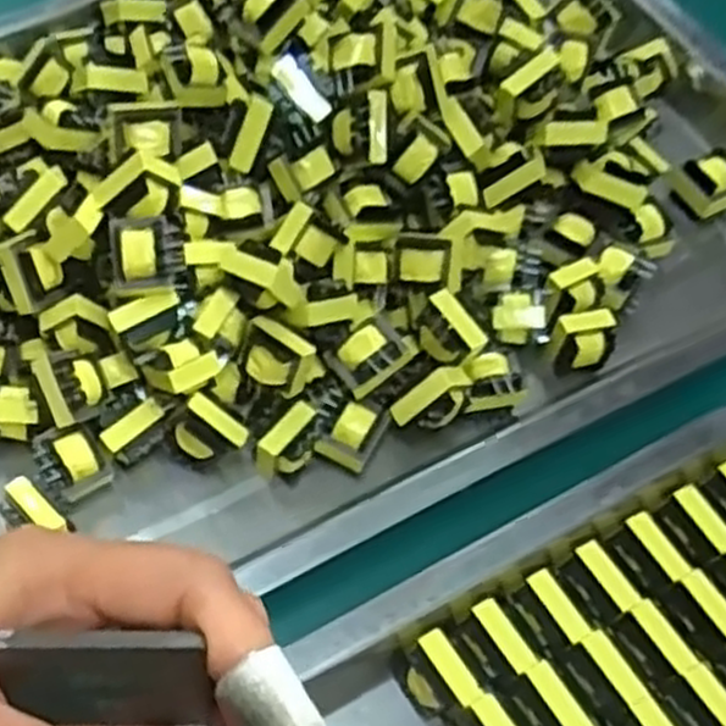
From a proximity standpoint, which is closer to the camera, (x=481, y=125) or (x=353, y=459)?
(x=353, y=459)

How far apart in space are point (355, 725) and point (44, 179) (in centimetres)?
21.8

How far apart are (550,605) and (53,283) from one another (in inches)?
7.91

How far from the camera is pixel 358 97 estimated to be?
14.03 inches

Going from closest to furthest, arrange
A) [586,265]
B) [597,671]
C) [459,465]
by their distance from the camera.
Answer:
[597,671] → [459,465] → [586,265]

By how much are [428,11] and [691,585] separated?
24.5cm

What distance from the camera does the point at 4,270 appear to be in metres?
0.33

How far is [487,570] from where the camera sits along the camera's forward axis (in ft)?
1.02

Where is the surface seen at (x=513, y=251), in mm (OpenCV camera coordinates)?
(55, -40, 388)

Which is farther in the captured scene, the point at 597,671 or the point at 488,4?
the point at 488,4

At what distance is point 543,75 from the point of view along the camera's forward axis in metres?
0.39

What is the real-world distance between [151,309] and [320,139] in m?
0.09

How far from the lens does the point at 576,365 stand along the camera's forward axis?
0.37 meters

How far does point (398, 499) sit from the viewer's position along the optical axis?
0.32m

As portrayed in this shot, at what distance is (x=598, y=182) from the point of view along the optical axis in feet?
1.31

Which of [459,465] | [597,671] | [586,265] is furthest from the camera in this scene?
[586,265]

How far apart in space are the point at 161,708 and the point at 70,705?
0.02m

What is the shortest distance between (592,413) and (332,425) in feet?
0.30

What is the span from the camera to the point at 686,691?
0.29 m

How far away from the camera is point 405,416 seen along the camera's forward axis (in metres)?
0.34

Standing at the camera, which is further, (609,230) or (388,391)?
(609,230)

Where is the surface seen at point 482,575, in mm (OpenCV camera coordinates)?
(38, 70, 308)

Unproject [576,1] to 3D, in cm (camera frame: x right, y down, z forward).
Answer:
(8.6, -14.9, 45.1)
